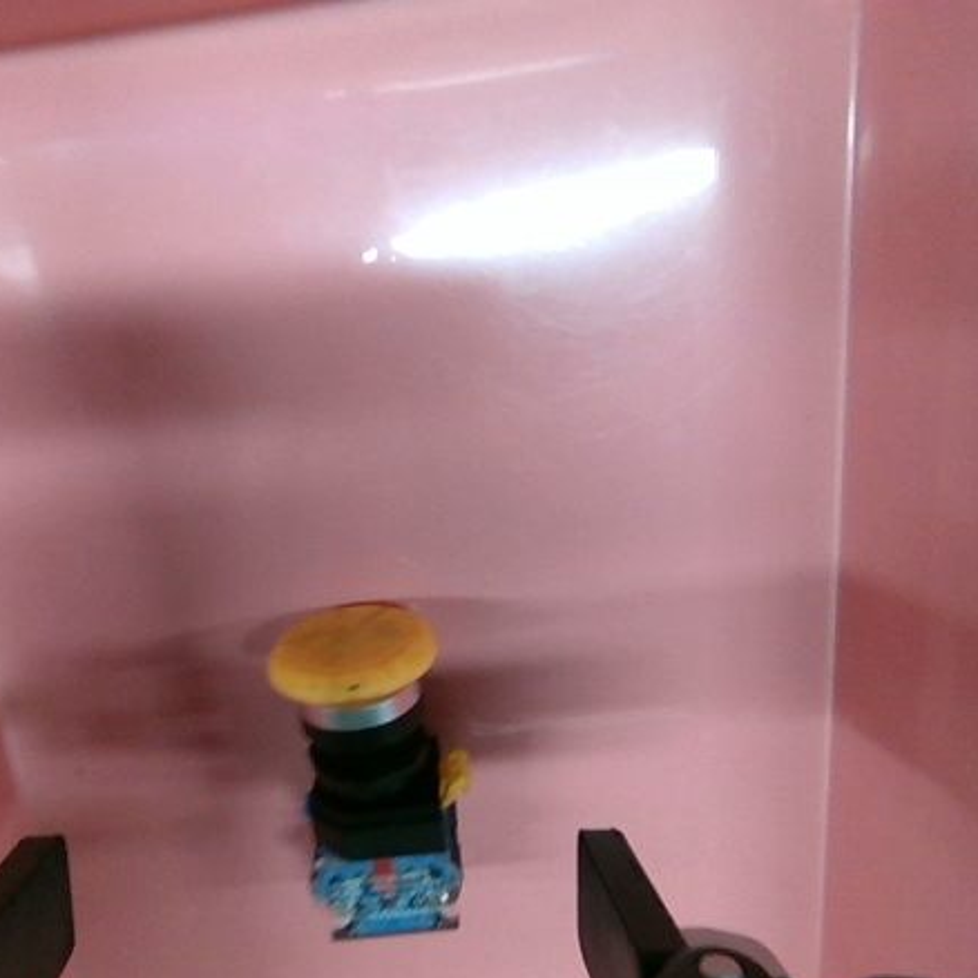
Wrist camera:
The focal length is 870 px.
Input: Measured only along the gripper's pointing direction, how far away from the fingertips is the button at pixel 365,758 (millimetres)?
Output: About 32mm.
